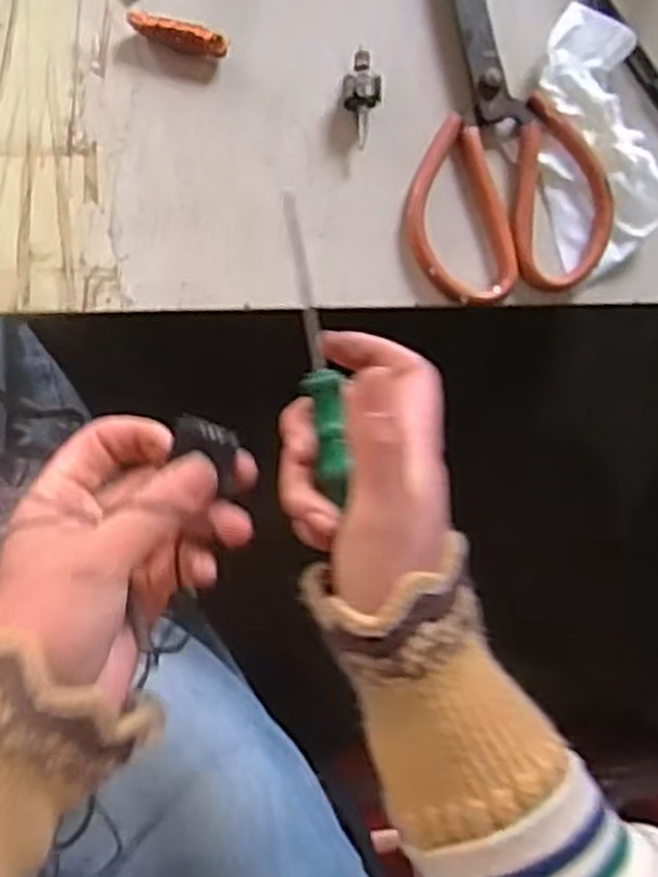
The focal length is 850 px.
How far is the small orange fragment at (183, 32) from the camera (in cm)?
43.6
